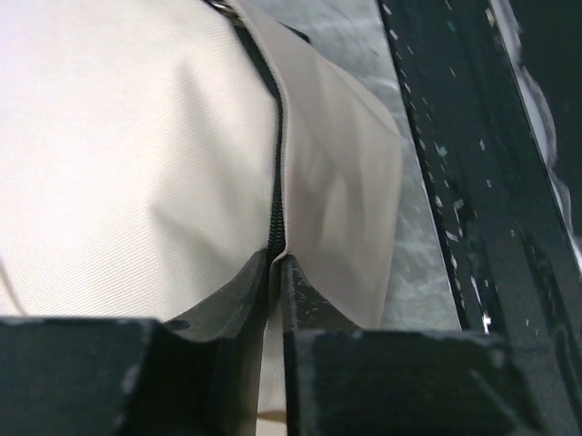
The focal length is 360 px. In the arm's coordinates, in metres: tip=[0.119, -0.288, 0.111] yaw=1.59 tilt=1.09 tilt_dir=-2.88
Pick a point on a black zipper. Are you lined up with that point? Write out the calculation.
Black zipper: pixel (277, 163)
Spot straight below the gripper: (345, 269)
Error right in the picture ≈ 0.005 m, after correcting for the viewing angle (in raw pixels, the point is left of the landing spot)
Error up in the picture ≈ 0.040 m
Picture right, in the arm's axes = (cos(yaw), sin(yaw)) = (cos(1.59), sin(1.59)) = (-0.019, 1.000)
Picture up, in the arm's axes = (-sin(yaw), cos(yaw)) = (-1.000, -0.019)
Move = error right × picture right + error up × picture up = 0.005 × (-0.019, 1.000) + 0.040 × (-1.000, -0.019) = (-0.040, 0.004) m
Target = tip + move = (0.119, -0.288) + (-0.040, 0.004) = (0.079, -0.284) m
Length of the move = √((-0.040)² + 0.004²) = 0.040 m
Lined up (within 0.02 m)? 0.040 ≥ 0.02, so no
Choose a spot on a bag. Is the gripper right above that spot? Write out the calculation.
Bag: pixel (137, 136)
Spot straight below the gripper: (345, 269)
Error right in the picture ≈ -0.050 m
Error up in the picture ≈ 0.051 m
Picture right, in the arm's axes = (cos(yaw), sin(yaw)) = (cos(1.59), sin(1.59)) = (-0.019, 1.000)
Picture up, in the arm's axes = (-sin(yaw), cos(yaw)) = (-1.000, -0.019)
Move = error right × picture right + error up × picture up = -0.050 × (-0.019, 1.000) + 0.051 × (-1.000, -0.019) = (-0.050, -0.051) m
Target = tip + move = (0.119, -0.288) + (-0.050, -0.051) = (0.069, -0.339) m
Length of the move = √((-0.050)² + (-0.051)²) = 0.071 m
Lined up (within 0.02 m)? 0.071 ≥ 0.02, so no
